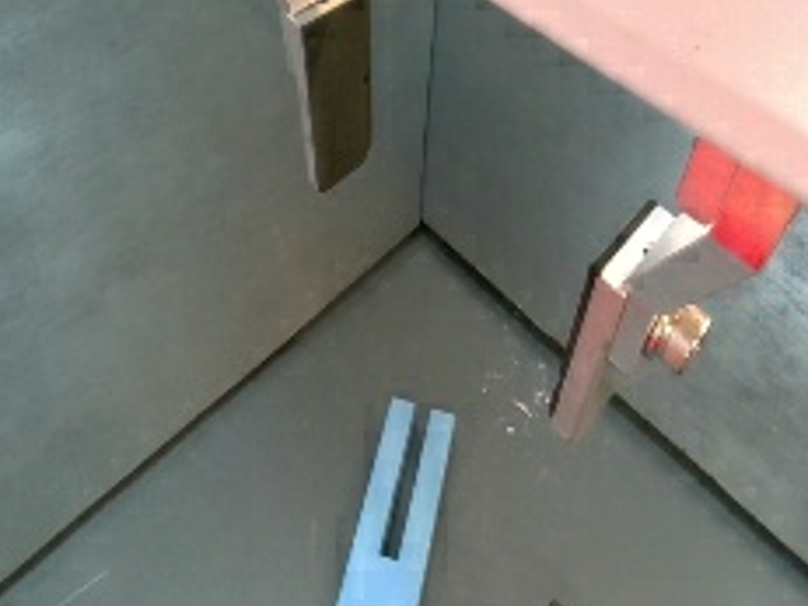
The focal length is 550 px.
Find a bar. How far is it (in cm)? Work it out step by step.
Position in the image: (390, 593)
Opposite edges: (343, 579), (421, 598)
Span in the image = √((421 - 343)² + (598 - 579)²) = 80 px
True span ≈ 4.0 cm
Depth = focal length × true span / span in the image = 550 × 4.0 / 80 = 27.5 cm
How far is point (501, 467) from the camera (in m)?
0.326
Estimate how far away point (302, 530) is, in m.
0.307
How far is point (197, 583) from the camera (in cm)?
29.2
